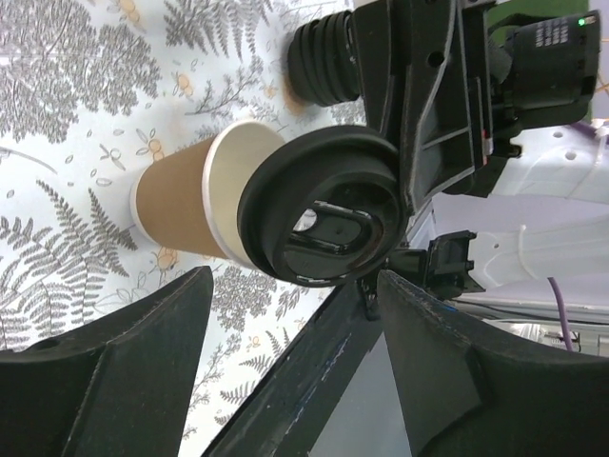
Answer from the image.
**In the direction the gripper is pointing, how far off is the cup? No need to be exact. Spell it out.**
Sixty millimetres

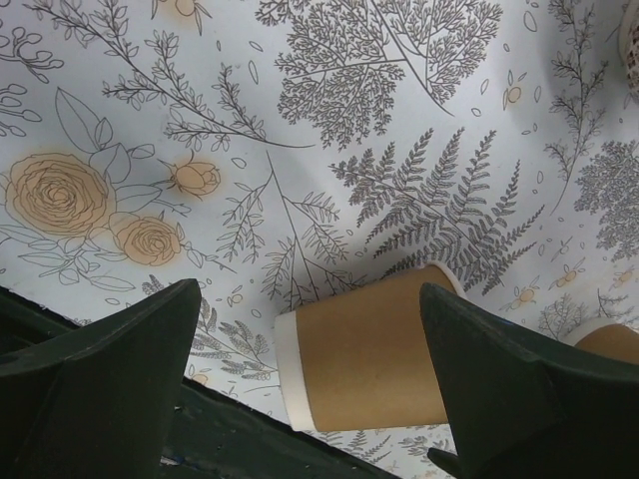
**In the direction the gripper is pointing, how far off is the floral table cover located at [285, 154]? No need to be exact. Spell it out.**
Sixty-five millimetres

